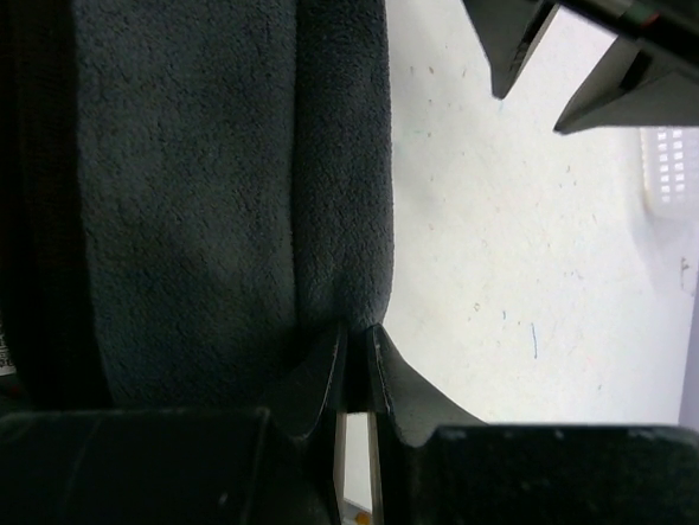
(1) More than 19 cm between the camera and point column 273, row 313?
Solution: No.
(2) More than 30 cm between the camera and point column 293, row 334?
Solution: No.
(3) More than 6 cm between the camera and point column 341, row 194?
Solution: Yes.
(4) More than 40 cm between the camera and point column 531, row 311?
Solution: No.
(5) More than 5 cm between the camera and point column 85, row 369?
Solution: Yes.
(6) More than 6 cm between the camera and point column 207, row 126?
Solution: Yes.
